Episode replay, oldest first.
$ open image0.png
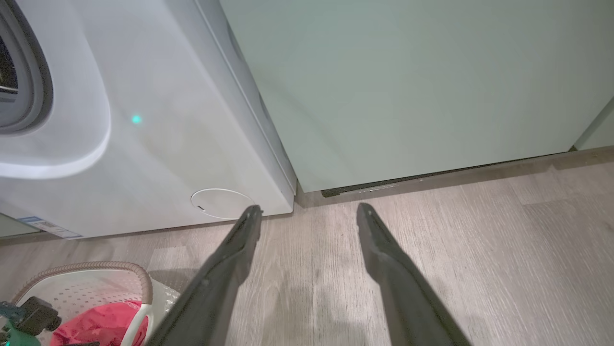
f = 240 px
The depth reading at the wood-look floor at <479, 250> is 36 centimeters.
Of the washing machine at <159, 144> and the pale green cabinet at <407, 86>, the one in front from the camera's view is the pale green cabinet.
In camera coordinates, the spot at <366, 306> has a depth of 35 centimeters.
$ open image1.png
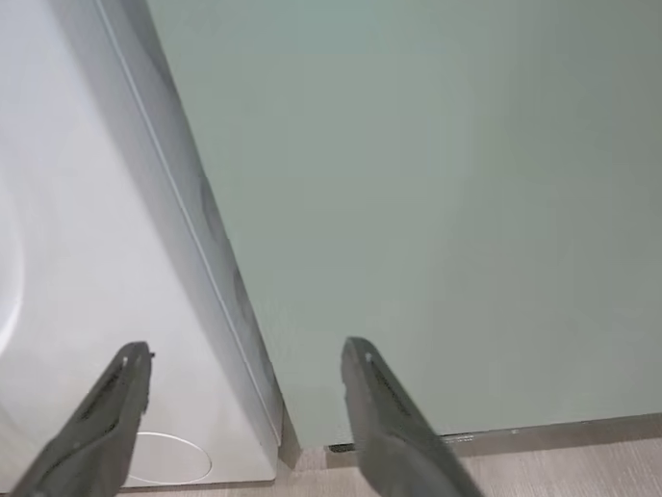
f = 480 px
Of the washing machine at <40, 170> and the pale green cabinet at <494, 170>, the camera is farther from the pale green cabinet.
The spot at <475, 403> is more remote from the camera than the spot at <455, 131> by 16 centimeters.
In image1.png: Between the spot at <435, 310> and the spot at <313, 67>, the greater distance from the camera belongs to the spot at <435, 310>.
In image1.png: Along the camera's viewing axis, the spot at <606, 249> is 32 centimeters out.
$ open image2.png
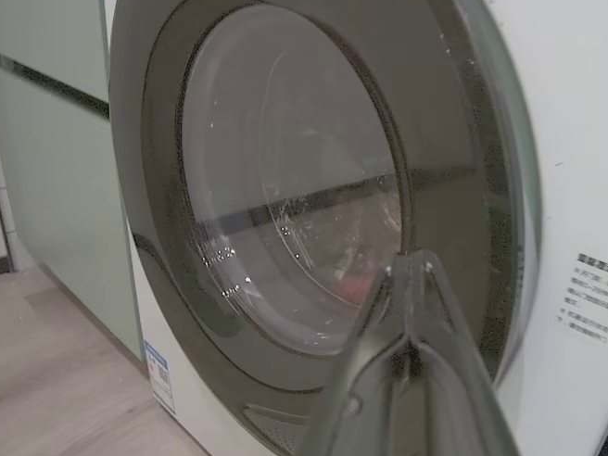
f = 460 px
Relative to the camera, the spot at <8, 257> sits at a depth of 125 centimeters.
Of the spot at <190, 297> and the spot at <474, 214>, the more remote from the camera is the spot at <190, 297>.
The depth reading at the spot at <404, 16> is 24 centimeters.
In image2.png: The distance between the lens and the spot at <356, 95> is 33 centimeters.
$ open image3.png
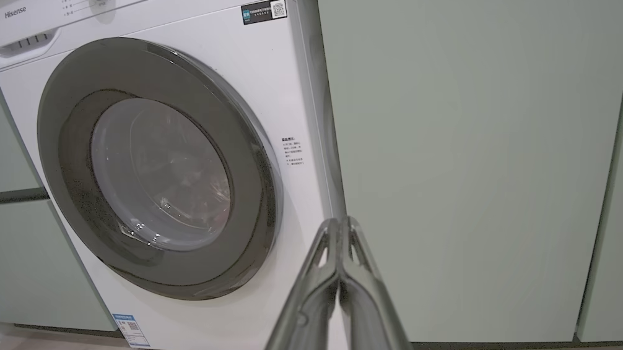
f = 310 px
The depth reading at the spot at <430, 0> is 39 centimeters.
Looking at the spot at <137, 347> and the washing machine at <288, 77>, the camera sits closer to the washing machine at <288, 77>.
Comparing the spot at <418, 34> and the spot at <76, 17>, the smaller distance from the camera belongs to the spot at <418, 34>.
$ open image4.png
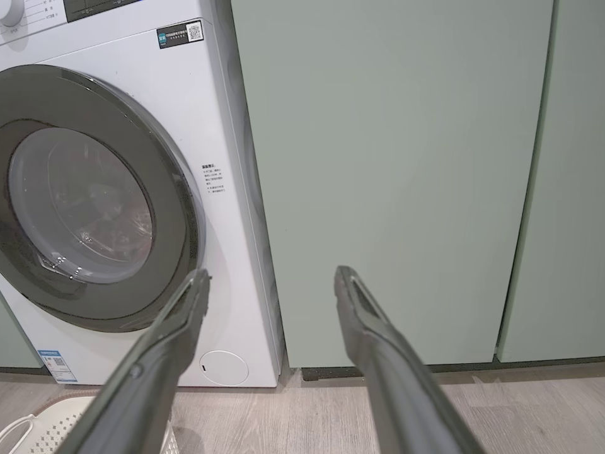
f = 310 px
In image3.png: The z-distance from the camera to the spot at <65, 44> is 54 centimeters.
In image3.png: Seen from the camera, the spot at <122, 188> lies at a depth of 66 centimeters.
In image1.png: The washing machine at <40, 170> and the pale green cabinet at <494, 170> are 25 centimeters apart.
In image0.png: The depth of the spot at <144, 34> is 19 centimeters.
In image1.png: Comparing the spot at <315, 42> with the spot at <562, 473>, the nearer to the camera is the spot at <315, 42>.
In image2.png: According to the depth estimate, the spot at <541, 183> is 23 centimeters from the camera.
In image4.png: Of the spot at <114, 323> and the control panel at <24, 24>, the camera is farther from the spot at <114, 323>.
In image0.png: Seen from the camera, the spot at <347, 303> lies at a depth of 36 centimeters.
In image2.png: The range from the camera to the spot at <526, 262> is 24 centimeters.
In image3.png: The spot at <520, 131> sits 43 centimeters from the camera.
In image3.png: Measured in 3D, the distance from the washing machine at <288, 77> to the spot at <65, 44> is 40 centimeters.
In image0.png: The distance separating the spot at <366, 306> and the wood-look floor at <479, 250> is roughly 20 centimeters.
